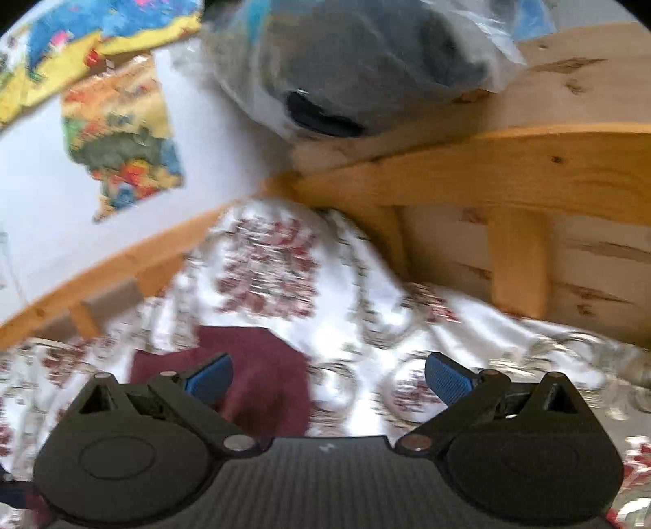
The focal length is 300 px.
Point (285, 43) appears at a camera distance of 8 inches.
Ranking point (503, 181) and point (233, 239) by depth, the farther comes out as point (233, 239).
Seen from the camera, point (129, 236) lies at a depth of 22 inches.
The image puts point (232, 261) at a depth of 17 inches.
Out of point (540, 278) and point (286, 388), closest to the camera is point (540, 278).
